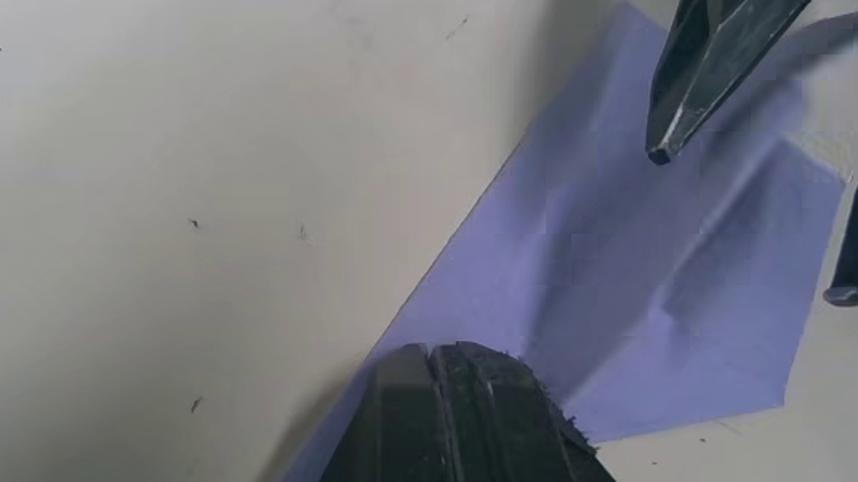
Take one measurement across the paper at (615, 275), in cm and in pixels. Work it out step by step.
Real size ≈ 7.4 cm
Endpoints: (490, 186), (784, 394)
Apparent size = √((784 - 490)² + (394 - 186)²) = 360 px
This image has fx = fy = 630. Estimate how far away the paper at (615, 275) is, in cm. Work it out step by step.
Depth = focal length · real size / apparent size = 630 · 7.4 / 360 = 12.9 cm
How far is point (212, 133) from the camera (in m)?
0.106
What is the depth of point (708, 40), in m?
0.098
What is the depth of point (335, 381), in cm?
9.8
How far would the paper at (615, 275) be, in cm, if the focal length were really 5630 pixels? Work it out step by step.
Depth = focal length · real size / apparent size = 5630 · 7.4 / 360 = 115.7 cm
